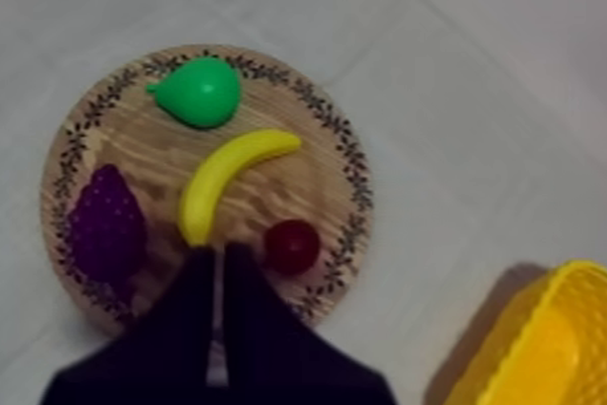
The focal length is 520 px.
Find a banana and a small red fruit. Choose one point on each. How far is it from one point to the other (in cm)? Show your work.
Banana: at (208, 186), depth ≈ 44.0 cm
Small red fruit: at (290, 246), depth ≈ 42.1 cm
Difference across the image ≈ 8.4 cm
Depth difference = 44.0 - 42.1 = 1.9 cm
Distance = √(difference across the image² + depth difference²) = √(8.4² + 1.9²) = 8.6 cm
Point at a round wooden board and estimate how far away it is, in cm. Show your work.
Location: (139, 157)
Opposite edges: (42, 196), (370, 178)
Size in the image = √((370 - 42)² + (196 - 178)²) = 328 px
Actual size ≈ 30.7 cm
Depth = focal length × actual size / size in the image = 520 × 30.7 / 328 = 48.7 cm
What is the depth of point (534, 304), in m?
0.362
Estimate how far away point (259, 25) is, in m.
0.544
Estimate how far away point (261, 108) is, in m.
0.503
